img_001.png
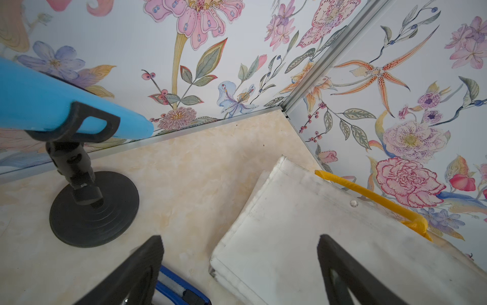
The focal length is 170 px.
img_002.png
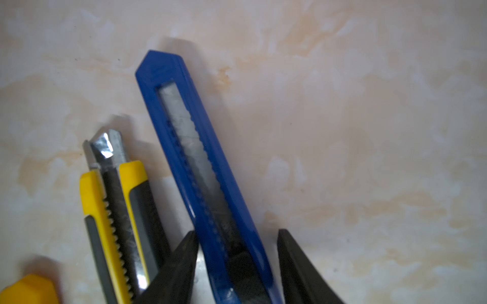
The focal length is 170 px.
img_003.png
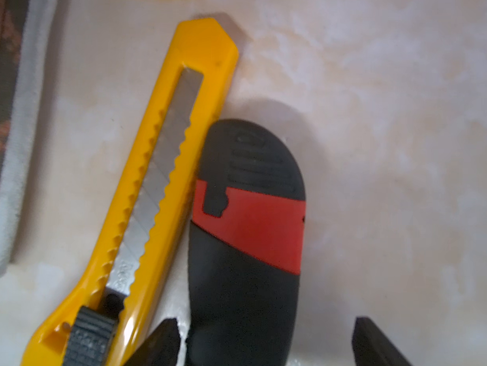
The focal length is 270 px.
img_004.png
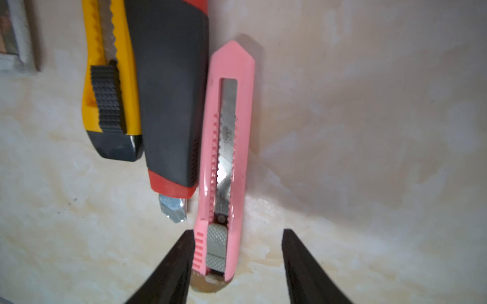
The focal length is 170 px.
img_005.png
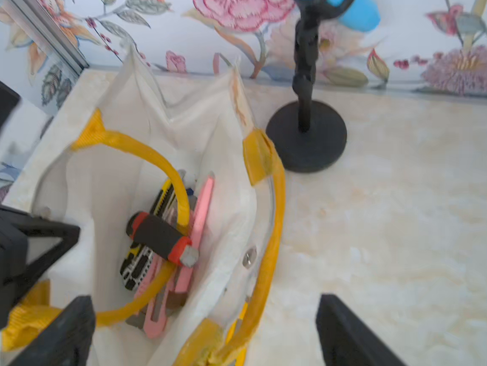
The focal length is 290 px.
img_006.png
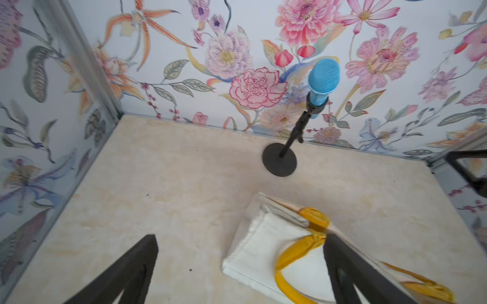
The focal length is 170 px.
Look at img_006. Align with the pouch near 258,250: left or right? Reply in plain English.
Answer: Right, I think.
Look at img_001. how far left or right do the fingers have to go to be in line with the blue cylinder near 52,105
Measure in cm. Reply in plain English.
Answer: About 11.6 cm left.
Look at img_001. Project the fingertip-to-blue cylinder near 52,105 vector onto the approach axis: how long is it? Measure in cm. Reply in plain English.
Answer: The blue cylinder near 52,105 is 4.2 cm ahead.
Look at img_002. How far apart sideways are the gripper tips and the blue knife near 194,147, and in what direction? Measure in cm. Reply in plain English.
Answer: Just about 2.4 cm left.
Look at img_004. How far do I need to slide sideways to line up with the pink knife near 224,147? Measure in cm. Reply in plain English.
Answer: Just about 0.9 cm left.
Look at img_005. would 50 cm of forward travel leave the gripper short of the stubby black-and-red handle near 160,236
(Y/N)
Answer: N
